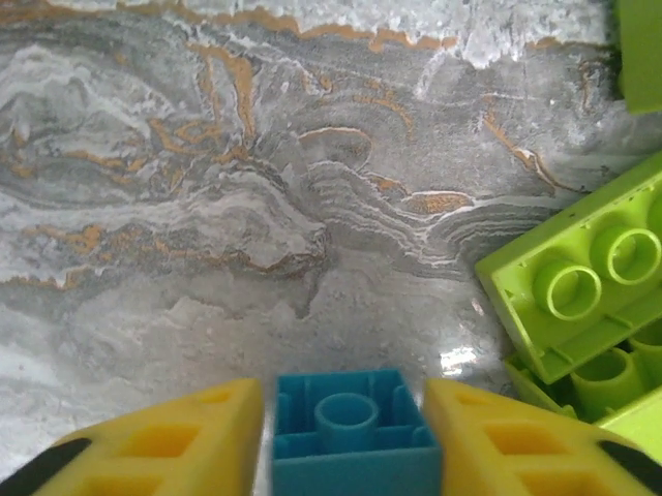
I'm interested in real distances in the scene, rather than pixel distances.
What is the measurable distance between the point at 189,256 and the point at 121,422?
0.04 m

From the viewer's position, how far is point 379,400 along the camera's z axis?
91 mm

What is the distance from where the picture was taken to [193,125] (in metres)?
0.09

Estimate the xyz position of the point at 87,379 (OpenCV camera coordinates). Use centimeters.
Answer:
(-6.0, 3.2, 9.7)

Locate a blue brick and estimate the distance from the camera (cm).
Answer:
(355,456), 7.2 cm

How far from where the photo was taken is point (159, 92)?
0.284 ft

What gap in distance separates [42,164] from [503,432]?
10.7cm

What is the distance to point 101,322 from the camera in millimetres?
95

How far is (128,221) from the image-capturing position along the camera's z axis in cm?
9.1

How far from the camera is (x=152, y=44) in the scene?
85 millimetres

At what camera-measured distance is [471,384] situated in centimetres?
10.7

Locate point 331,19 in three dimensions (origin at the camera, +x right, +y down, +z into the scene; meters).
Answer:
(-0.001, -0.050, 0.087)

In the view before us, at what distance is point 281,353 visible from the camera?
3.96 inches

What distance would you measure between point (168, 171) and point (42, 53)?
0.03 metres

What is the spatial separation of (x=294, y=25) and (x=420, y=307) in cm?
7.1
